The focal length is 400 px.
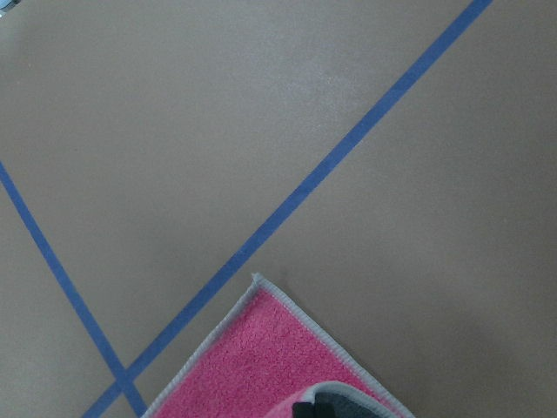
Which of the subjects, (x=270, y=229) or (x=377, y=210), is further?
(x=270, y=229)

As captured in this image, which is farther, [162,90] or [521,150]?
[162,90]

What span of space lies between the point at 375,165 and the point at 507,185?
3.02 inches

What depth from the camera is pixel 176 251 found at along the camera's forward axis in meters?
0.297

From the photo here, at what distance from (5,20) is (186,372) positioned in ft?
1.452

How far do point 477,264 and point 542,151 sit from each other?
0.075 m

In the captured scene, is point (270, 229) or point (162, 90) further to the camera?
point (162, 90)

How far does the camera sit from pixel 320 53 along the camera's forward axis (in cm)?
29.5

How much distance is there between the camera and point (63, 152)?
14.35 inches

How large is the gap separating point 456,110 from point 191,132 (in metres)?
0.192

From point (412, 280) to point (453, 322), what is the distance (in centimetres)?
3.1

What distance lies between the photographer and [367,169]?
262 mm

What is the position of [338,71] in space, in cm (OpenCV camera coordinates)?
(4.3, -9.7, 28.6)

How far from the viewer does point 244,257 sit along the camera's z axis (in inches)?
10.89

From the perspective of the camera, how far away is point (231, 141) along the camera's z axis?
0.997ft

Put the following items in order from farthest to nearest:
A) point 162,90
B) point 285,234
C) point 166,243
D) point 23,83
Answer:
point 23,83
point 162,90
point 166,243
point 285,234

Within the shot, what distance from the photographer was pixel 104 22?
38.8 centimetres

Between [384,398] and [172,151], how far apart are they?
0.755 feet

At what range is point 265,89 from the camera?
0.304 metres

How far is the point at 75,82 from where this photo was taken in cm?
38.2

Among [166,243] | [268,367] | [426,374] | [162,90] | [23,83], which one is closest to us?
[426,374]

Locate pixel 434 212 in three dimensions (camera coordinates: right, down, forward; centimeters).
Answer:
(9.4, 0.3, 24.1)

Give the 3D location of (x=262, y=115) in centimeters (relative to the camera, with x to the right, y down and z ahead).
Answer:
(-1.2, -6.9, 30.0)
